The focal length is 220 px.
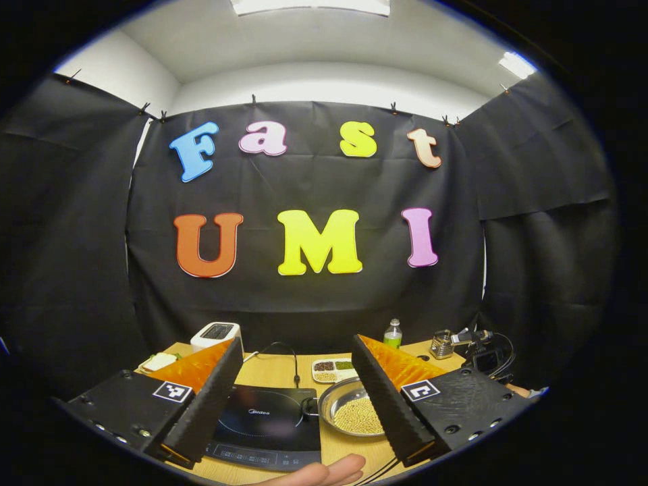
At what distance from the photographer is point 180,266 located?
2.433 feet

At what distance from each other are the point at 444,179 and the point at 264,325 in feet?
3.640

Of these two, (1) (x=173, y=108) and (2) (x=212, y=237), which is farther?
(1) (x=173, y=108)

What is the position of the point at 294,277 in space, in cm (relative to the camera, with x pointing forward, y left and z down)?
(83.2, 11.4, 15.6)

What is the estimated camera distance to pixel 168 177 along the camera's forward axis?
2.522ft

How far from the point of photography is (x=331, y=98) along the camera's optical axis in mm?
1028

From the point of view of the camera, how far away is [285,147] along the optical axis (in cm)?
87.6

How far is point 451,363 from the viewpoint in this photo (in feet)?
1.638

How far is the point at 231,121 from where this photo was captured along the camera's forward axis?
84.5 centimetres

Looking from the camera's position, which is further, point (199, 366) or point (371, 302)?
point (371, 302)

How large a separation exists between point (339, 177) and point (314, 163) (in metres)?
0.131

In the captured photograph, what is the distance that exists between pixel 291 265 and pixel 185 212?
52.8 cm

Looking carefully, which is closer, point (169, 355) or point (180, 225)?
point (169, 355)

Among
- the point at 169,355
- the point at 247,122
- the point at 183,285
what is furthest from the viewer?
the point at 247,122

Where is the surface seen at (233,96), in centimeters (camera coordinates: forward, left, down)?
(109.4, 59.9, -120.4)

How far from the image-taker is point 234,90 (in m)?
1.114

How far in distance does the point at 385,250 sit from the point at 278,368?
2.184ft

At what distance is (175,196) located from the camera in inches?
30.39

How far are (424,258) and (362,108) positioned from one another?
3.048ft

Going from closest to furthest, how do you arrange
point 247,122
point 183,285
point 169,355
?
1. point 169,355
2. point 183,285
3. point 247,122

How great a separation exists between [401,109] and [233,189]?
3.615ft

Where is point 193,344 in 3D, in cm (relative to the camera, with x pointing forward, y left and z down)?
(45.6, 35.6, 32.5)

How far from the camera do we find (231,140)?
0.839m
